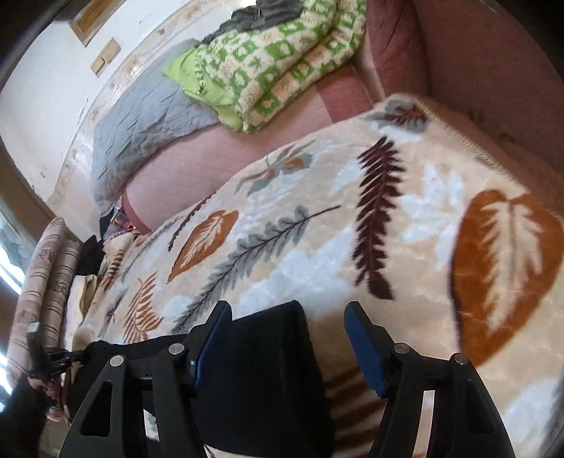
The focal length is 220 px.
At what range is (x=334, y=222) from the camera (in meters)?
0.22

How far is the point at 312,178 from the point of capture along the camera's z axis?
11.25 inches

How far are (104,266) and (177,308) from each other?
665 millimetres

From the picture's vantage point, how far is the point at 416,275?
5.60 inches

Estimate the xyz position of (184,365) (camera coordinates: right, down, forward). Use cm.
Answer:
(-3.6, 4.2, 6.5)

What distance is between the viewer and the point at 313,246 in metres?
0.21

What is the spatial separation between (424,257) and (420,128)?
0.743 ft

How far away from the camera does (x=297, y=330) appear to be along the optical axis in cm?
15.9

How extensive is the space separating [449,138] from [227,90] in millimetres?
365

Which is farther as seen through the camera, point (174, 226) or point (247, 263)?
point (174, 226)

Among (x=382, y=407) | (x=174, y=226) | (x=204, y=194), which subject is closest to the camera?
(x=382, y=407)

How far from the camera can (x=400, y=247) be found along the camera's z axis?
6.45 inches

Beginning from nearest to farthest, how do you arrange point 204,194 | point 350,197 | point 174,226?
point 350,197, point 174,226, point 204,194

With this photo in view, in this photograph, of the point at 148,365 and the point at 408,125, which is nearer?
the point at 148,365

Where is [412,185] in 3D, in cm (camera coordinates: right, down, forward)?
(13.3, -6.6, 19.1)

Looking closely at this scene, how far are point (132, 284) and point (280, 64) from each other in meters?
0.52

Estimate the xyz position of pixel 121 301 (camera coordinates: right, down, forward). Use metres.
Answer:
(-0.357, 0.112, 0.370)

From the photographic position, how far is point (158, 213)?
1.864 feet

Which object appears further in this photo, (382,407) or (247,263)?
(247,263)

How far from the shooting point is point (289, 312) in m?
0.17

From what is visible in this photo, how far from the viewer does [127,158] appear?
451 mm

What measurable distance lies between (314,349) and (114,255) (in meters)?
0.78

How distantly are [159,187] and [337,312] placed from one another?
57.5cm
